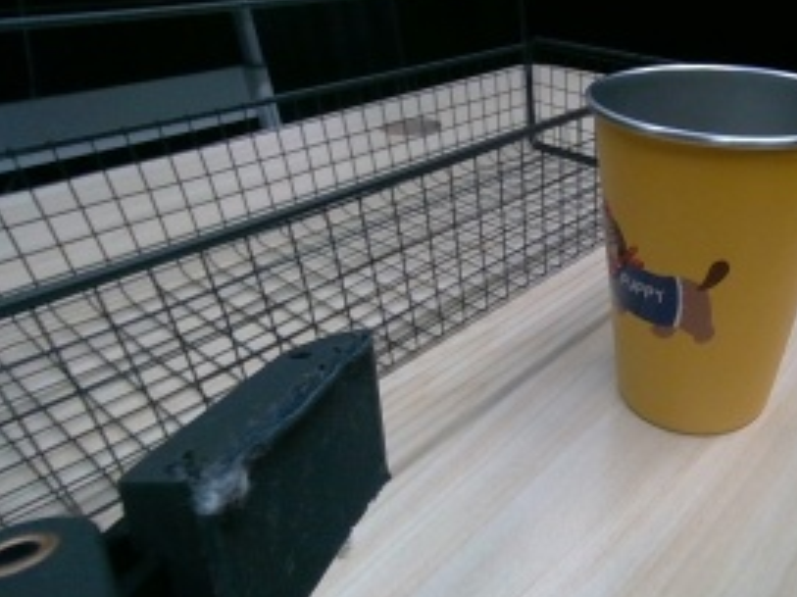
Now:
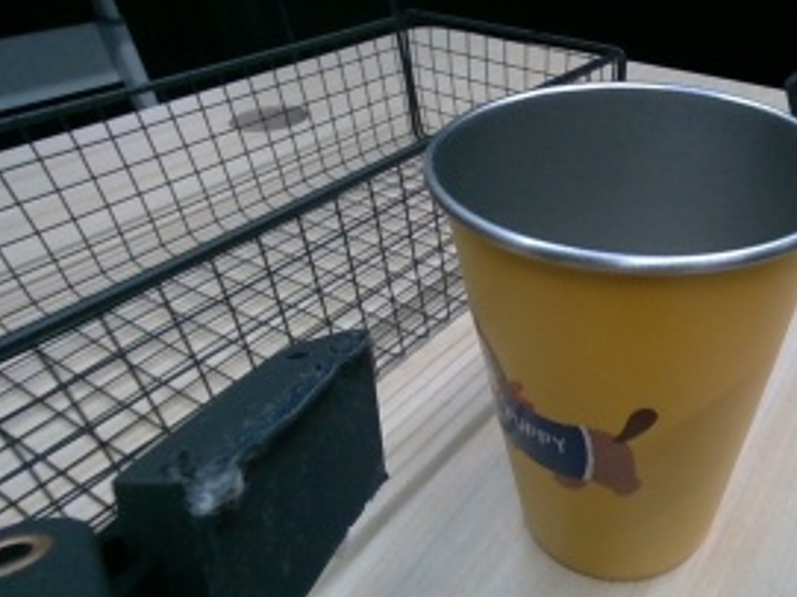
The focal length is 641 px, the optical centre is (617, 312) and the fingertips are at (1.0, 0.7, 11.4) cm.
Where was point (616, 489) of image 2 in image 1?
[695, 337]
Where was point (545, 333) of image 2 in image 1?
[658, 198]
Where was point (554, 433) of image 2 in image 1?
[656, 286]
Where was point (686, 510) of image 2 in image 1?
[745, 371]
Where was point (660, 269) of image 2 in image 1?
[737, 144]
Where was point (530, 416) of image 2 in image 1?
[640, 274]
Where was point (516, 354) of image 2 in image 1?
[636, 221]
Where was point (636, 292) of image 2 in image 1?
[720, 161]
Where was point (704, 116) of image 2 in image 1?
[771, 90]
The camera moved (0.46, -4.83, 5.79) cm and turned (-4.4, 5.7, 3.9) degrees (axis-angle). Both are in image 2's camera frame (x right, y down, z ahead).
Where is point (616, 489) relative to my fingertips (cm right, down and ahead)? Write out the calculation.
Match in image 1: (695, 337)
Lens distortion: small
Corrected for the turn = (695, 337) rotated by (4.4, -5.7, -3.9) degrees = (631, 285)
Parallax in y = 285 - 489 = -204 px
Pixels from centre = 285 - 312 = -27 px
Depth = (focal length * move down - pixels from centre * move ahead) / parallax = (641 * (-4.83) - (-27) * 5.79) / (-204) = (-3096.03 - (-156.33)) / (-204) = -2939.7 / (-204) = 14.4 cm
Right of the camera = (x - centre x) * depth / focal length = (616 - 617) * 14.4 / 641 = 0.0 cm
Down from the camera = (y - centre y) * depth / focal length = (489 - 312) * 14.4 / 641 = 4.0 cm
Offset = (right, down, depth) - fingertips = (0.0, 4.0, 14.4) - (1.0, 0.7, 11.4) = (-1.0, 3.3, 3.0) cm
Between the fingers? no
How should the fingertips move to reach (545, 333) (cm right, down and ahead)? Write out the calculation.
Match in image 1: (658, 198)
Lens distortion: small
Corrected for the turn = (658, 198) rotated by (4.4, -5.7, -3.9) degrees = (585, 146)
Parallax in y = 146 - 333 = -187 px
Pixels from centre = 146 - 312 = -166 px
Depth = (focal length * move down - pixels from centre * move ahead) / parallax = (641 * (-4.83) - (-166) * 5.79) / (-187) = (-3096.03 - (-961.14)) / (-187) = -2134.89 / (-187) = 11.4 cm
Right of the camera = (x - centre x) * depth / focal length = (545 - 617) * 11.4 / 641 = -1.3 cm
Down from the camera = (y - centre y) * depth / focal length = (333 - 312) * 11.4 / 641 = 0.4 cm
Offset = (right, down, depth) - fingertips = (-1.3, 0.4, 11.4) - (1.0, 0.7, 11.4) = (-2.3, -0.3, 0.0) cm
Between the fingers? maybe
